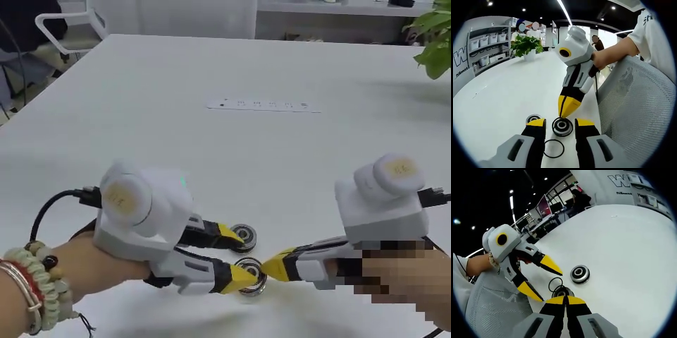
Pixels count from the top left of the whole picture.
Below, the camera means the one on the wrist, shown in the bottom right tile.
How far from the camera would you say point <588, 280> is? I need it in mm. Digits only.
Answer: 151
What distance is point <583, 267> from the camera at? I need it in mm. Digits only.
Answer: 158
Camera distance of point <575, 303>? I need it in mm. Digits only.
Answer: 81
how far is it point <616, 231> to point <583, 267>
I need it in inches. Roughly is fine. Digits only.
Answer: 8
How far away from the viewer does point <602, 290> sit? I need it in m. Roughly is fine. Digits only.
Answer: 0.12
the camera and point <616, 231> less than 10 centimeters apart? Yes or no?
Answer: no
